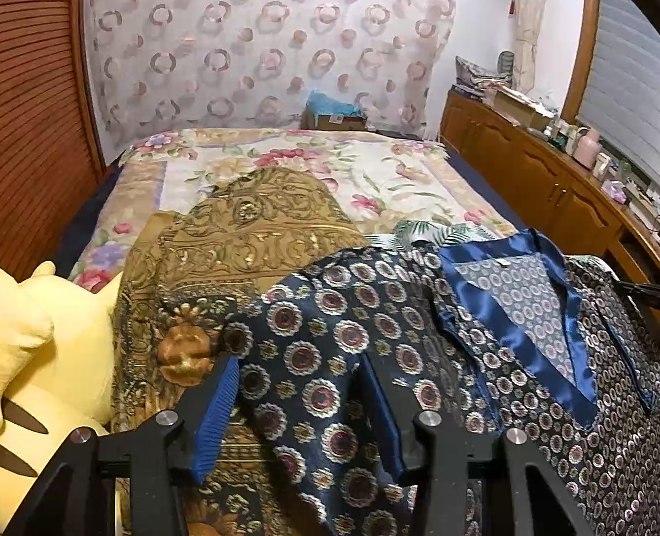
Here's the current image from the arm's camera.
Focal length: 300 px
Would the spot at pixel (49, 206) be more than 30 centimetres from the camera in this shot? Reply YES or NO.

YES.

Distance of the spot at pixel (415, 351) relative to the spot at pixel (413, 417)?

6.8 centimetres.

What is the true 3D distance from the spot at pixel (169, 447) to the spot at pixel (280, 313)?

8.0 centimetres.

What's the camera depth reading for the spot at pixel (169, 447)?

5.7 centimetres.

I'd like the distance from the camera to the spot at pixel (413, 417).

7.4 centimetres.

